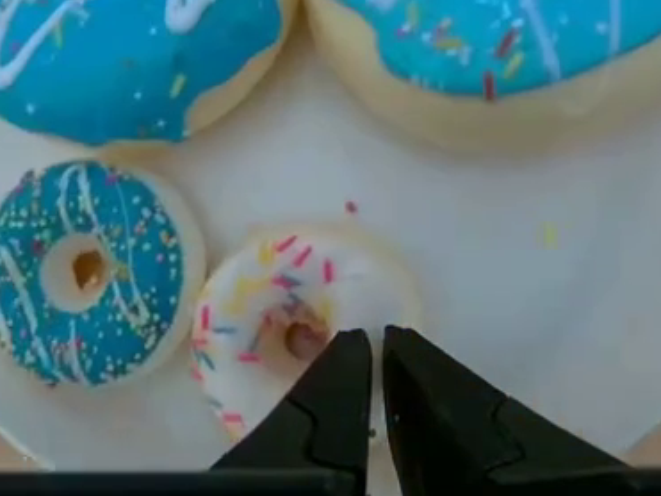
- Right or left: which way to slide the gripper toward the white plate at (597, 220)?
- I'd say right.
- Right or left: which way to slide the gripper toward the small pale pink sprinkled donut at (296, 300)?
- I'd say left.
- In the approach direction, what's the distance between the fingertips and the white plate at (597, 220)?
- The white plate at (597, 220): 1.2 centimeters.
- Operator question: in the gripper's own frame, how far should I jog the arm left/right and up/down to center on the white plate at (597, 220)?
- The gripper should go 4.6 centimeters to the right and 2.0 centimeters up.
